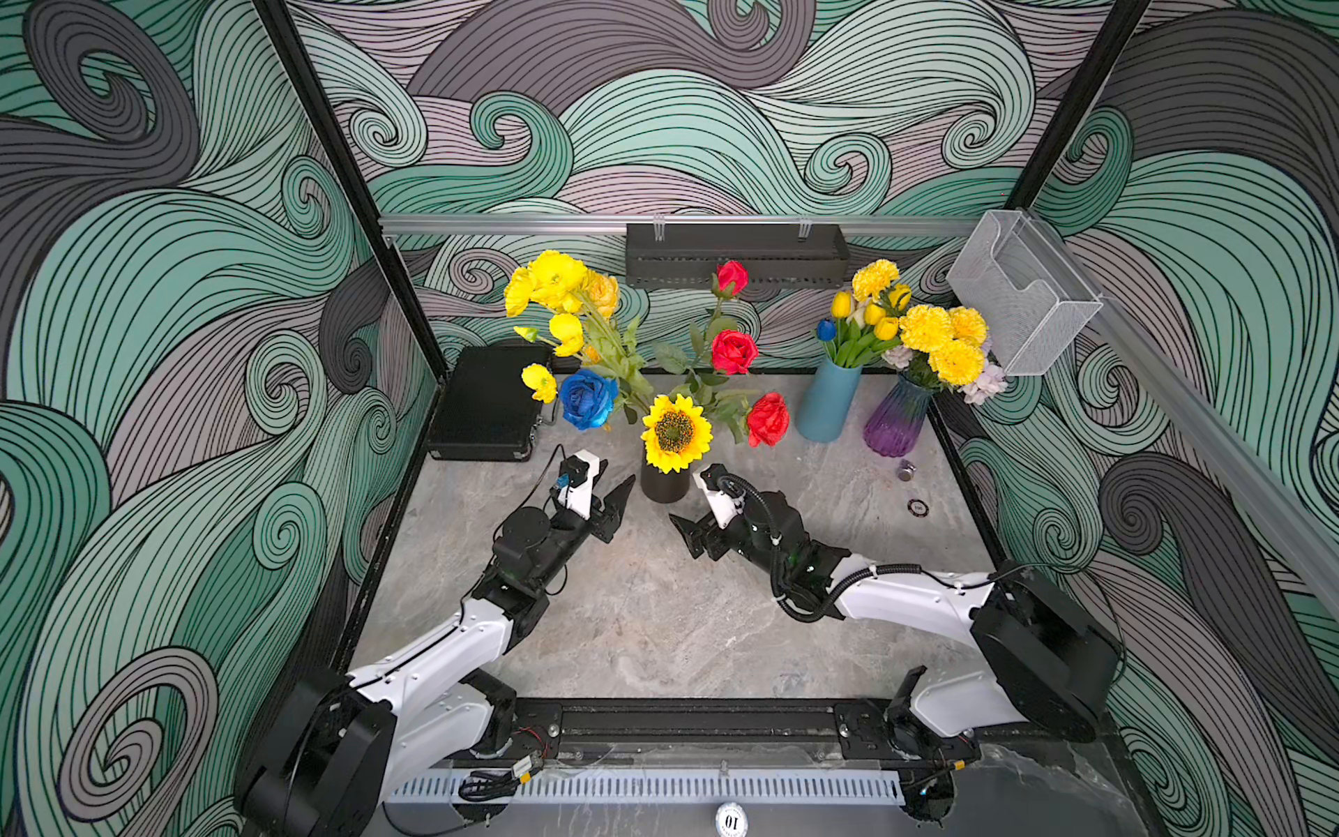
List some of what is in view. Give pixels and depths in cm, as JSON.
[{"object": "yellow tulip bouquet", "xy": [850, 335], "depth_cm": 89.3}, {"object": "teal ceramic vase", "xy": [824, 411], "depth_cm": 102.4}]
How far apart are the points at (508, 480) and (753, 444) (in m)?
0.554
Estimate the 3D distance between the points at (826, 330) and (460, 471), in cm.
77.2
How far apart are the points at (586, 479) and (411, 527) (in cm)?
49.9
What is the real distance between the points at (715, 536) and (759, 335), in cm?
61.6
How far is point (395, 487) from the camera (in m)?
1.077
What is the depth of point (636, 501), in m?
1.015
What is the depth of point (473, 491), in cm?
103.3
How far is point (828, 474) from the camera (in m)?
1.049
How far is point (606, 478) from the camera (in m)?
1.041
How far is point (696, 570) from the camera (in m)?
0.917
